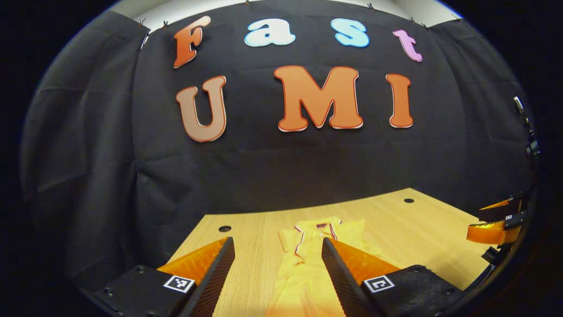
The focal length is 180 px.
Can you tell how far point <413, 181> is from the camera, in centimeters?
approximately 73.6 cm

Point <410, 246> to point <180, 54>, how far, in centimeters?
approximately 128.1 cm

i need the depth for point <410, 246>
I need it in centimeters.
approximately 33.4 cm

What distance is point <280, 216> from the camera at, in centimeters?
approximately 68.6 cm

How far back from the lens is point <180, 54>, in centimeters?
approximately 61.8 cm

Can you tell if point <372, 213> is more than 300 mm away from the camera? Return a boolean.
true

